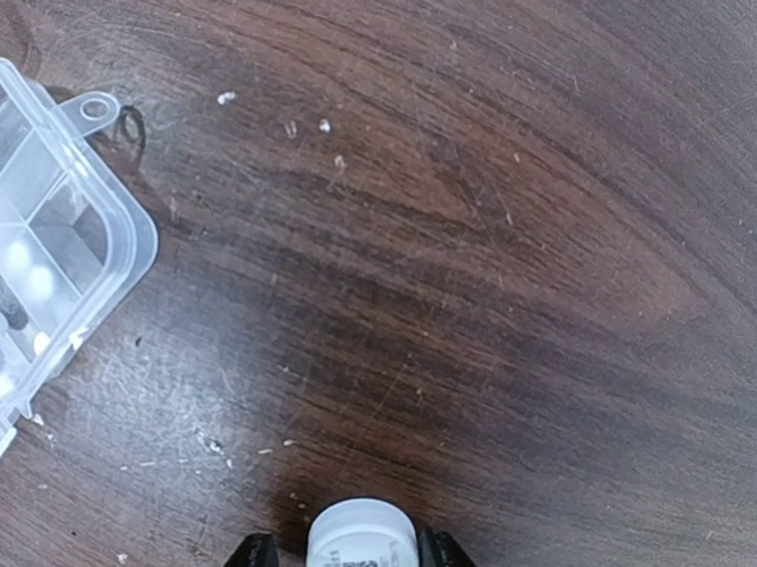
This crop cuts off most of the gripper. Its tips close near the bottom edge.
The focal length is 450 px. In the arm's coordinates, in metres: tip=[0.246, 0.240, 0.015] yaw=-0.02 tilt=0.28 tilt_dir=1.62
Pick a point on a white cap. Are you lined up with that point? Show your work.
White cap: pixel (362, 565)
Spot straight below the gripper: (348, 554)
Error right in the image ≈ 0.003 m
Error up in the image ≈ 0.002 m
Image right, in the arm's axes = (cos(yaw), sin(yaw)) = (cos(-0.02), sin(-0.02)) = (1.000, -0.020)
Image up, in the arm's axes = (-sin(yaw), cos(yaw)) = (0.020, 1.000)
Move = error right × image right + error up × image up = 0.003 × (1.000, -0.020) + 0.002 × (0.020, 1.000) = (0.003, 0.002) m
Target = tip + move = (0.246, 0.240) + (0.003, 0.002) = (0.249, 0.242) m
Length of the move = √(0.003² + 0.002²) = 0.004 m
Lined up (within 0.02 m)? 0.004 < 0.02, so yes
